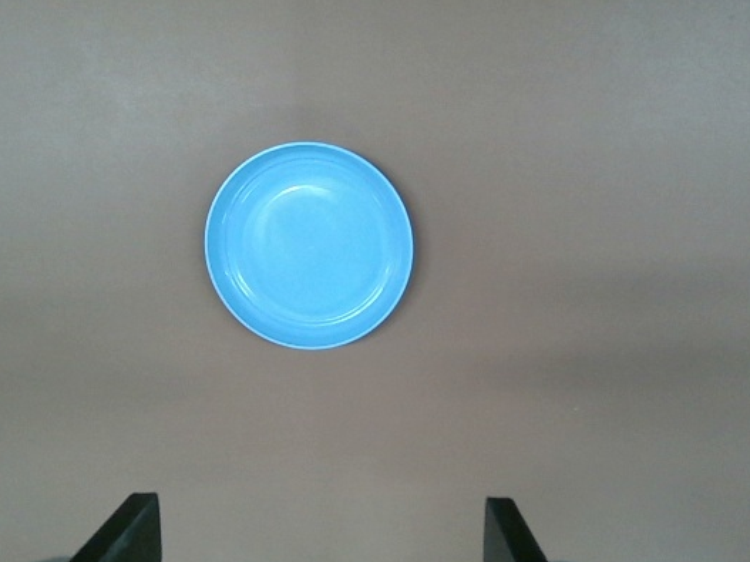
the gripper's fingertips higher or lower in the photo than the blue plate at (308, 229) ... Lower.
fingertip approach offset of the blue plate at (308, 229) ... 38.8 cm.
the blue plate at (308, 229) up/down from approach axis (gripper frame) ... 9.1 cm up.
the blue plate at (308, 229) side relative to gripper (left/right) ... Left.
